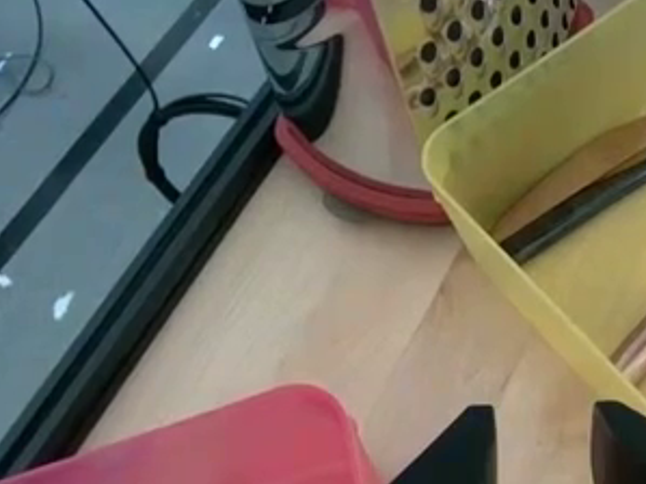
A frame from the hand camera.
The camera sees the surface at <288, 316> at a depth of 32.9 centimetres.
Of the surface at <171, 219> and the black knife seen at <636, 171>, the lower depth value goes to the black knife seen at <636, 171>.
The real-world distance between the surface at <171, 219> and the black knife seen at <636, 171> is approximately 21.9 centimetres.
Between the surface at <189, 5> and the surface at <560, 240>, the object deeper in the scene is the surface at <189, 5>.
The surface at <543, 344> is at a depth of 27.9 centimetres.
